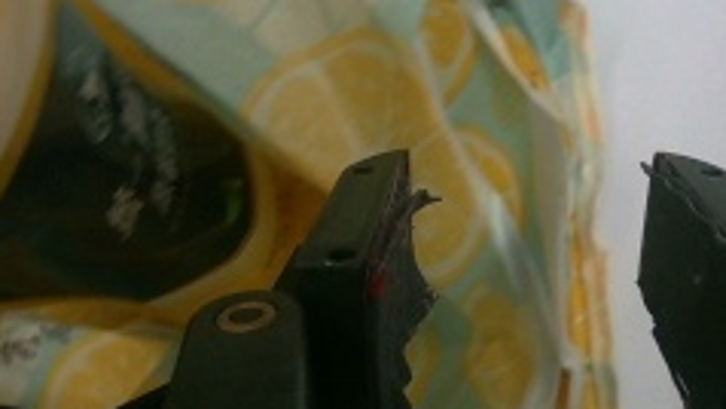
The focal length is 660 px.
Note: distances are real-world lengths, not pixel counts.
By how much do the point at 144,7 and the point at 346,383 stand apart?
0.262ft

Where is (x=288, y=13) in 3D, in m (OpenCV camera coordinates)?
(-0.014, -0.036, 0.128)

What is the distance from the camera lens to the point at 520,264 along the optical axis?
13.4 cm

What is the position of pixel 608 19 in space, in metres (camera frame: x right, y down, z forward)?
(0.074, -0.056, 0.189)

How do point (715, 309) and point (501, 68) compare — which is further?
point (501, 68)

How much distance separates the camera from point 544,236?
0.454 ft

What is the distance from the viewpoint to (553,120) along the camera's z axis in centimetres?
13.8

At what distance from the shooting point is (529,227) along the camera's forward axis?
13.9cm

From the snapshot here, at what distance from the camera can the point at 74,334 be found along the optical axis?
7.54 inches

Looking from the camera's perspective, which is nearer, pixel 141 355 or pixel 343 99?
pixel 343 99

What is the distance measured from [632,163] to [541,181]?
5.5 cm

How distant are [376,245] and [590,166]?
4.45 inches

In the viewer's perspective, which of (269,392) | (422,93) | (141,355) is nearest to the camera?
(269,392)

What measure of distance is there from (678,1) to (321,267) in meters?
0.164

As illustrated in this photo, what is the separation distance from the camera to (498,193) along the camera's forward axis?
0.144m

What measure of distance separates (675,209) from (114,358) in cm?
15.4

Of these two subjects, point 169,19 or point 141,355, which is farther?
point 141,355

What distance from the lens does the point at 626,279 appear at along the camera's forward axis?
176mm

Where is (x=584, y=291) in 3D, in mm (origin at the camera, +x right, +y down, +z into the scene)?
(59, 23, 171)

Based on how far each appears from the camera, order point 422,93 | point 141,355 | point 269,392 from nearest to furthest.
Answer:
1. point 269,392
2. point 422,93
3. point 141,355

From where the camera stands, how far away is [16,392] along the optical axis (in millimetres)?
191

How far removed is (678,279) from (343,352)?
1.86 inches

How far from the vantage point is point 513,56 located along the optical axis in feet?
0.498
